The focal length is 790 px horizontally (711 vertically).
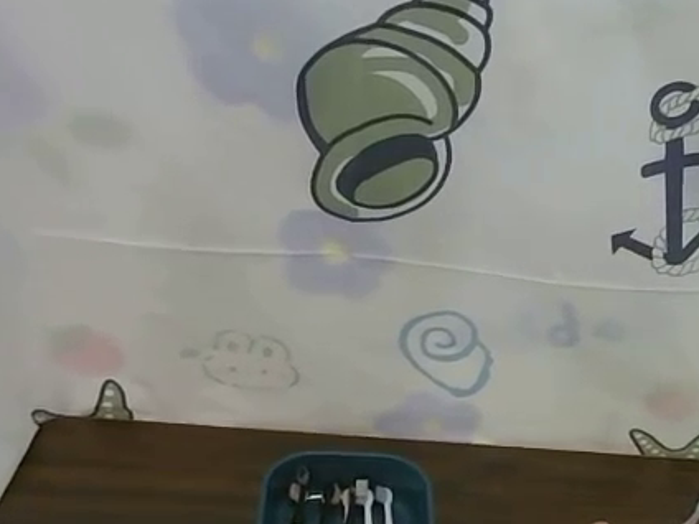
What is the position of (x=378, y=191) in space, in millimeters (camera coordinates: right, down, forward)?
(25, -65, 695)

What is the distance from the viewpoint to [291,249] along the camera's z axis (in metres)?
0.748

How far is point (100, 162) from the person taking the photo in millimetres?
712

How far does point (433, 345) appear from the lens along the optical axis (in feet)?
2.660

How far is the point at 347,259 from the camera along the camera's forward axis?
0.751 meters

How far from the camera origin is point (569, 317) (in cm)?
77.5

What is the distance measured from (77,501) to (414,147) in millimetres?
482

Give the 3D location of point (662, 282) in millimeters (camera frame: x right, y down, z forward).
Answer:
(297, 18, 731)

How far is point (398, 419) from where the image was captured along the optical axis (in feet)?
2.924

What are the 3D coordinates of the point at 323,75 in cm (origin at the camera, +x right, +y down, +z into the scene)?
(-1.6, -15.1, 63.6)

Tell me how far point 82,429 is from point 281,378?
21.1 cm

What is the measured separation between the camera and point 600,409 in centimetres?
86.3

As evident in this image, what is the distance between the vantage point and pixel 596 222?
693mm

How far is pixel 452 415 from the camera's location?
0.883 m
